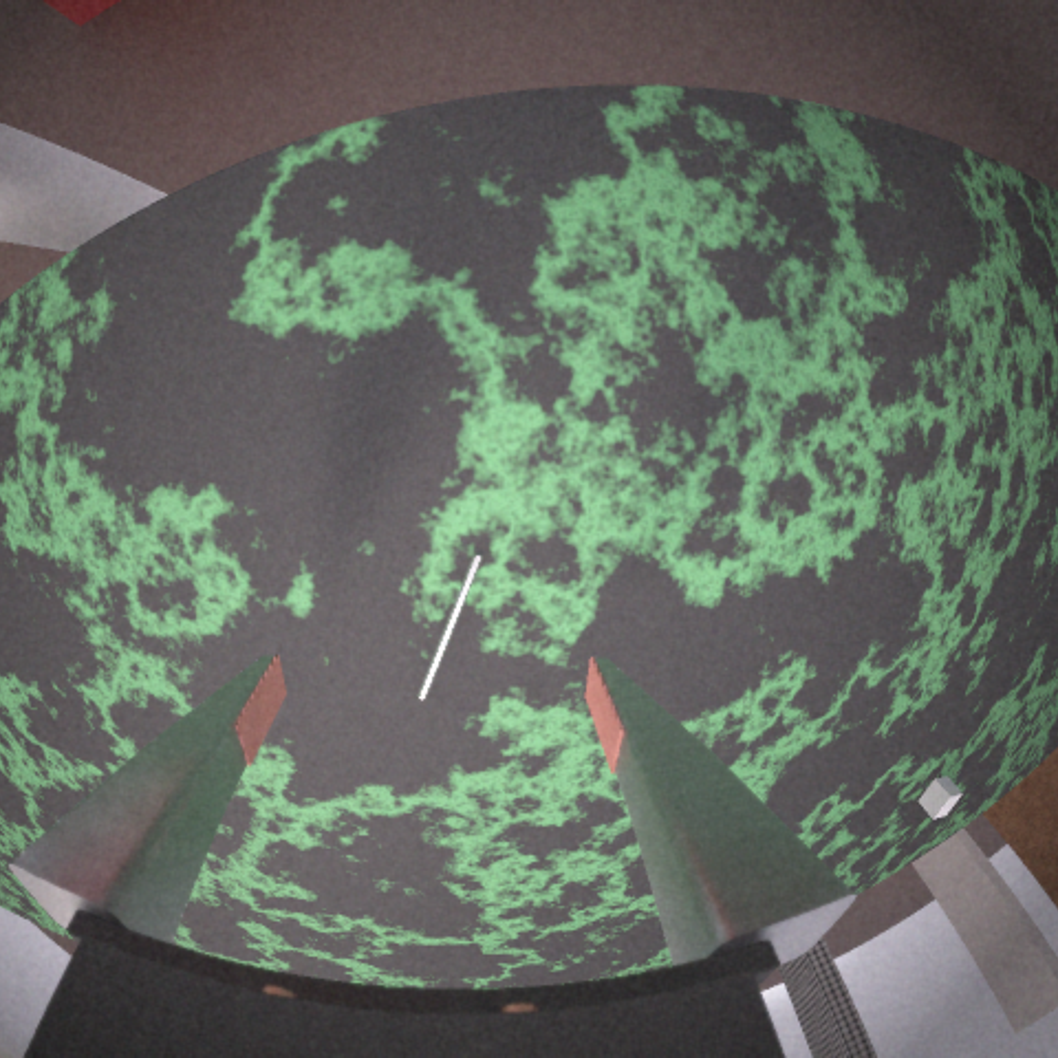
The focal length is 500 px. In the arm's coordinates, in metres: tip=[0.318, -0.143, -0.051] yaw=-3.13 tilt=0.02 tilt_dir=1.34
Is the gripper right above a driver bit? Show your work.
Driver bit: pixel (450, 624)
Going straight down, the gripper lands at: (438, 621)
Gap right in the image ~ 0.004 m
Gap up in the image ~ 0.000 m
Image right, in the arm's axes = (cos(yaw), sin(yaw)) = (cos(-3.13), sin(-3.13)) = (-1.000, -0.012)
Image up, in the arm's axes = (-sin(yaw), cos(yaw)) = (0.012, -1.000)
Move = gap right * image right + gap up * image up = 0.004 * (-1.000, -0.012) + 0.000 * (0.012, -1.000) = (-0.004, 0.000) m
Goal = tip + move = (0.318, -0.143) + (-0.004, 0.000) = (0.314, -0.143) m
Length of the move = sqrt((-0.004)**2 + 0.000**2) = 0.004 m
Lined up (within 0.02 m)? 0.004 < 0.02, so yes
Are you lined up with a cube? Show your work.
Cube: pixel (940, 796)
Going straight down, the gripper lands at: (438, 621)
Gap right in the image ~ 0.374 m
Gap up in the image ~ -0.180 m
Image right, in the arm's axes = (cos(yaw), sin(yaw)) = (cos(-3.13), sin(-3.13)) = (-1.000, -0.012)
Image up, in the arm's axes = (-sin(yaw), cos(yaw)) = (0.012, -1.000)
Move = gap right * image right + gap up * image up = 0.374 * (-1.000, -0.012) + (-0.180) * (0.012, -1.000) = (-0.376, 0.176) m
Goal = tip + move = (0.318, -0.143) + (-0.376, 0.176) = (-0.058, 0.033) m
Length of the move = sqrt((-0.376)**2 + 0.176**2) = 0.415 m
Lined up (within 0.02 m)? 0.415 >= 0.02, so no
